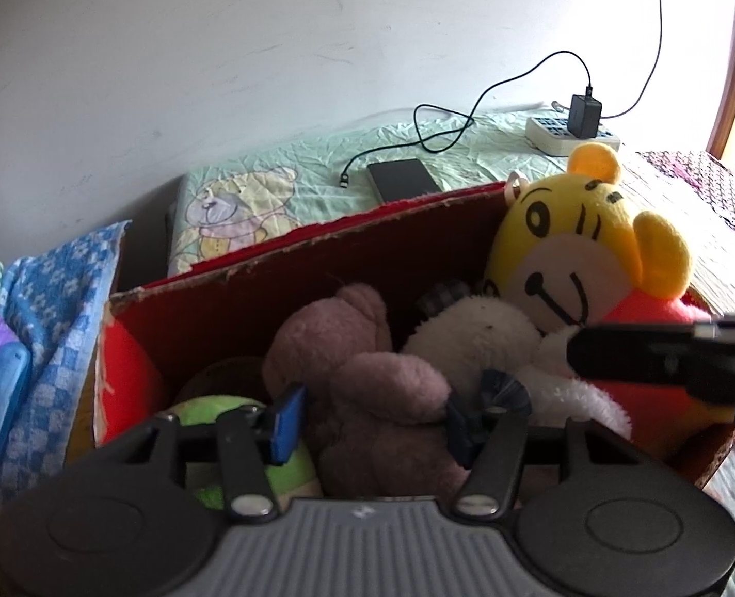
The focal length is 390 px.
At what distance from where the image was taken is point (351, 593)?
1.56 inches

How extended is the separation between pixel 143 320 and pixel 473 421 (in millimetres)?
164

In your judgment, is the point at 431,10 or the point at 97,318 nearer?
the point at 97,318

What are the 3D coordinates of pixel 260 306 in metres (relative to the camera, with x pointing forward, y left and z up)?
(0.201, 0.057, -0.004)

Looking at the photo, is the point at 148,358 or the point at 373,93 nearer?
the point at 148,358

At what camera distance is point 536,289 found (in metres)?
0.179

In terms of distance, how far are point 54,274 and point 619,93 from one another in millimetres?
1177

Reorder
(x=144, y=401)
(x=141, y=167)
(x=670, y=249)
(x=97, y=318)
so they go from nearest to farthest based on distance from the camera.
1. (x=670, y=249)
2. (x=144, y=401)
3. (x=97, y=318)
4. (x=141, y=167)

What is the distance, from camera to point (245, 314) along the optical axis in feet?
0.660

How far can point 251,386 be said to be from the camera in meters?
0.209

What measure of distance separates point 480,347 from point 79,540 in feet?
0.489

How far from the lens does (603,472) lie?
0.062 meters

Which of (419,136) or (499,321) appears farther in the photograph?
(419,136)

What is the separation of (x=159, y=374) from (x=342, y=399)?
12.8 centimetres

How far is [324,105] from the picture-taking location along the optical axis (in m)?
0.544

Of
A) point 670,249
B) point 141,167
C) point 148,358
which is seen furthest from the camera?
point 141,167

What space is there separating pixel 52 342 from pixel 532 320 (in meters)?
0.456

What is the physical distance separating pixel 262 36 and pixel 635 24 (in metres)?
0.815

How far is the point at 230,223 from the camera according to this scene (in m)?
0.419

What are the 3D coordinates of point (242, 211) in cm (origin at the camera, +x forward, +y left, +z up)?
(43.5, 14.8, 10.4)

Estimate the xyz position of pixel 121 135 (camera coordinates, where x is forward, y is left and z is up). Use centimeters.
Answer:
(45.0, 36.7, 24.4)

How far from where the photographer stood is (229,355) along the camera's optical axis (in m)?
0.219

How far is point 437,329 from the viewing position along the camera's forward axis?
0.168 m
